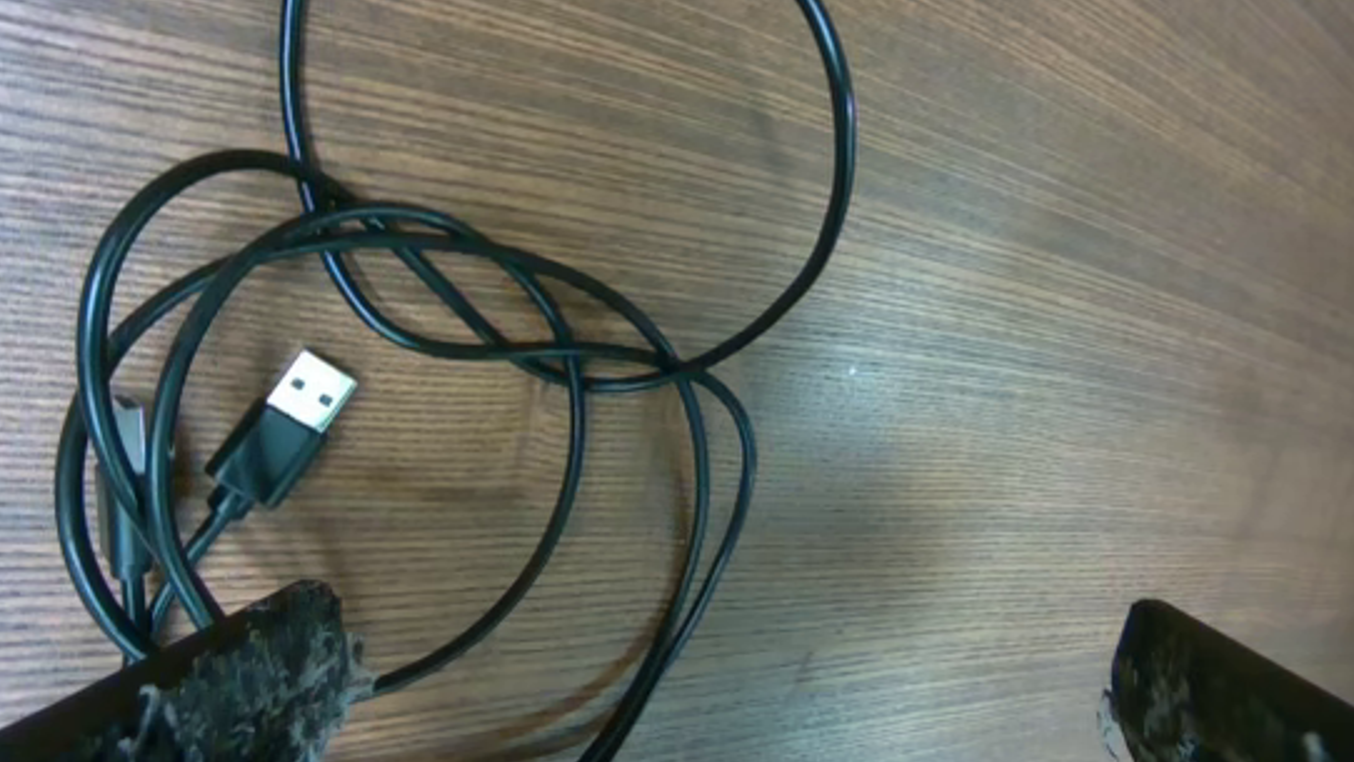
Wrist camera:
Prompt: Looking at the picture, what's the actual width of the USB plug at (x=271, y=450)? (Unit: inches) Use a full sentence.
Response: To fit around the USB plug at (x=271, y=450), the fingers should spread 0.6 in.

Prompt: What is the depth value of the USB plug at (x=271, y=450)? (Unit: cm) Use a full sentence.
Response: The distance from the camera to the USB plug at (x=271, y=450) is 15.6 cm.

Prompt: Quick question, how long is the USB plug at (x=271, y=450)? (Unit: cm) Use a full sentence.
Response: In the real world, the longest dimension of the USB plug at (x=271, y=450) is about 3.4 cm.

